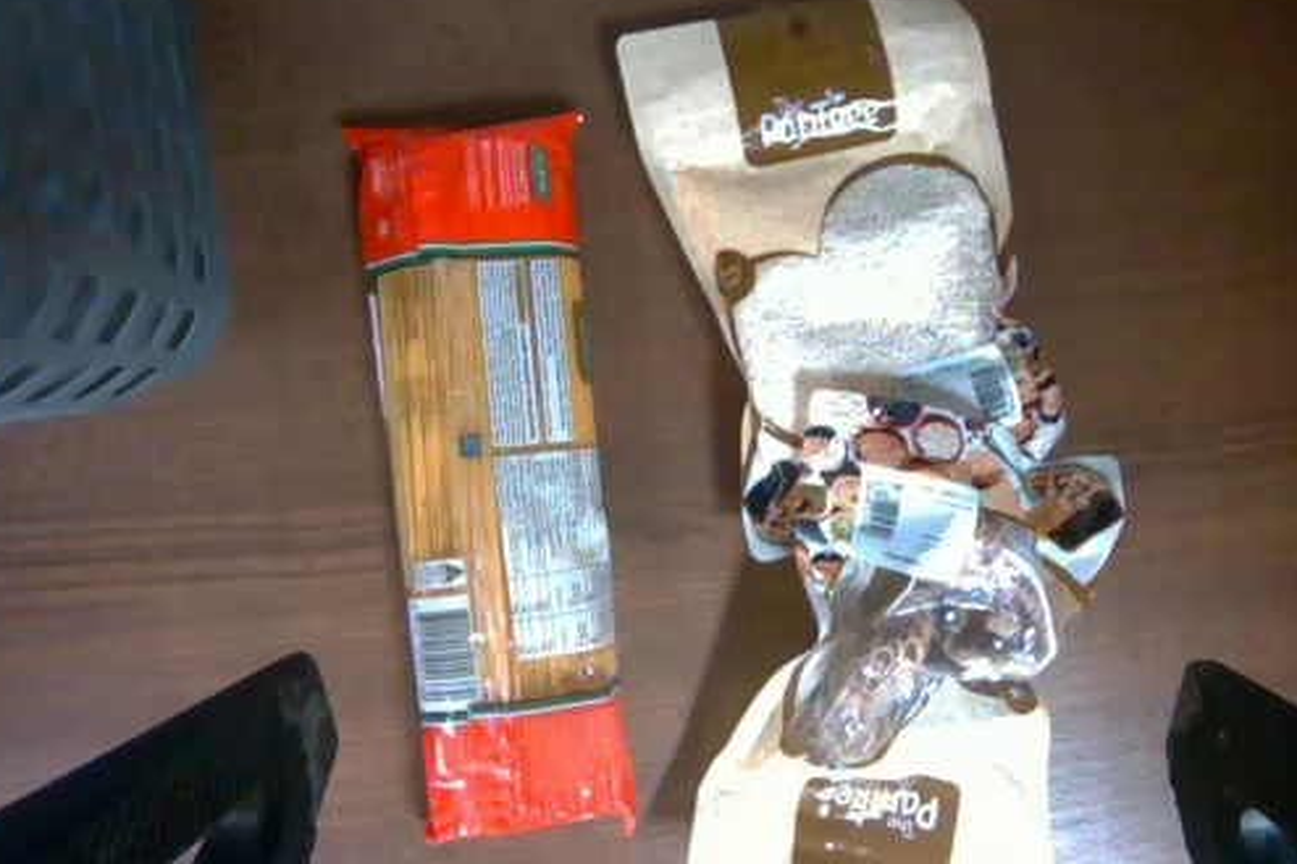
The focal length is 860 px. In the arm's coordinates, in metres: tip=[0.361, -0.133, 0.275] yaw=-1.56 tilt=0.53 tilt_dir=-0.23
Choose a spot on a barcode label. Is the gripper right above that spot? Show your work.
Barcode label: at (442, 649)
Spot straight below the gripper: (665, 519)
Offset right in the image ≈ -0.087 m
Offset up in the image ≈ -0.048 m
Image right, in the arm's axes = (cos(yaw), sin(yaw)) = (cos(-1.56), sin(-1.56)) = (0.011, -1.000)
Image up, in the arm's axes = (-sin(yaw), cos(yaw)) = (1.000, 0.011)
Move = offset right × image right + offset up × image up = -0.087 × (0.011, -1.000) + (-0.048) × (1.000, 0.011) = (-0.049, 0.086) m
Target = tip + move = (0.361, -0.133) + (-0.049, 0.086) = (0.312, -0.047) m
Distance to move = √((-0.049)² + 0.086²) = 0.099 m
Lined up (within 0.02 m)? 0.099 ≥ 0.02, so no
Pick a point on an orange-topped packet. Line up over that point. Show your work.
Orange-topped packet: at (466, 193)
Spot straight below the gripper: (665, 519)
Offset right in the image ≈ -0.083 m
Offset up in the image ≈ 0.132 m
Image right, in the arm's axes = (cos(yaw), sin(yaw)) = (cos(-1.56), sin(-1.56)) = (0.011, -1.000)
Image up, in the arm's axes = (-sin(yaw), cos(yaw)) = (1.000, 0.011)
Move = offset right × image right + offset up × image up = -0.083 × (0.011, -1.000) + 0.132 × (1.000, 0.011) = (0.131, 0.084) m
Target = tip + move = (0.361, -0.133) + (0.131, 0.084) = (0.492, -0.049) m
Distance to move = √(0.131² + 0.084²) = 0.156 m
Lined up already (within 0.02 m)? 0.156 ≥ 0.02, so no
